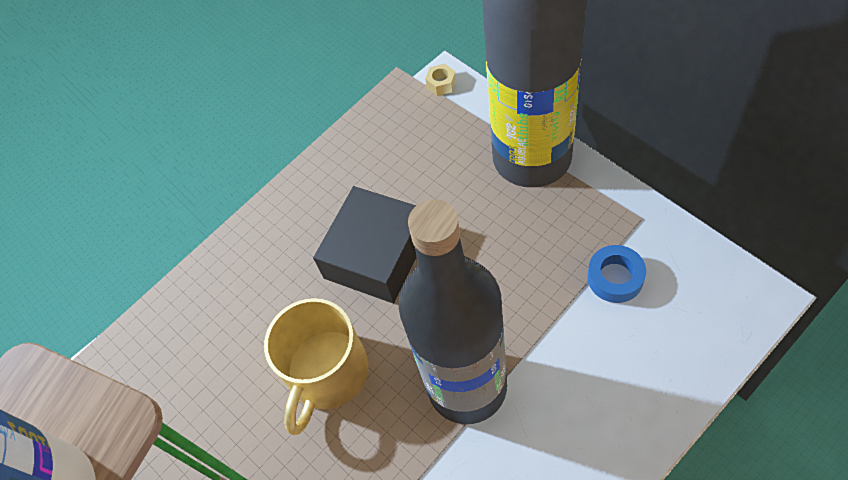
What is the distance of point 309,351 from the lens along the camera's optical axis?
73.6 cm

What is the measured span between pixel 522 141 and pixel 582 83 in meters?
0.32

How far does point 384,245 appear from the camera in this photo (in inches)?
28.94

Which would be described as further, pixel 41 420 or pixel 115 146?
pixel 115 146

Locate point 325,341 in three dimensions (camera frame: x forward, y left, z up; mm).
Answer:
(739, 98, -101)

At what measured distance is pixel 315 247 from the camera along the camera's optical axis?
31.48 inches

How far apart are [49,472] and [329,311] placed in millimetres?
367

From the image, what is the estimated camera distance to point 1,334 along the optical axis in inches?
60.58

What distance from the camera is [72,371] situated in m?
0.41

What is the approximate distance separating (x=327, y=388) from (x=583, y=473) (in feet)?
0.78

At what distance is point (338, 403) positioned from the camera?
702 millimetres

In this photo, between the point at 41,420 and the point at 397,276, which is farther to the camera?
the point at 397,276

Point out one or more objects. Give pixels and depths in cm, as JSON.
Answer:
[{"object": "box", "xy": [368, 245], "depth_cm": 73.7}, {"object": "bottle", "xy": [453, 319], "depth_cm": 50.7}]

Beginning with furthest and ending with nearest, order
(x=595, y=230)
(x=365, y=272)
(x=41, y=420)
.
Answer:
(x=595, y=230) → (x=365, y=272) → (x=41, y=420)

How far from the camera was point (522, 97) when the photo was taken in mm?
680

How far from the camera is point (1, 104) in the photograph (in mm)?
1874

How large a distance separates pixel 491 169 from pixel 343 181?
16.7cm

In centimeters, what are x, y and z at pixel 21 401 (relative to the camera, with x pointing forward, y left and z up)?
(40.6, 22.0, -8.8)
